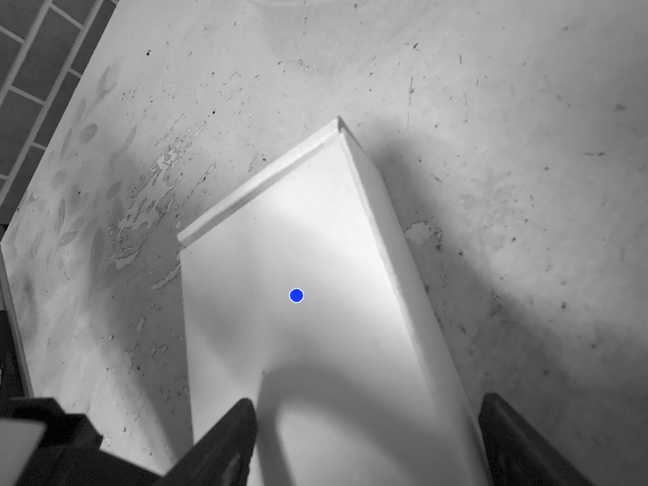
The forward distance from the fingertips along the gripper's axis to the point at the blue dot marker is 2.1cm.
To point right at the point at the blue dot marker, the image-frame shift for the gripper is up.
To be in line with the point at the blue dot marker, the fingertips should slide 2.3cm to the left.
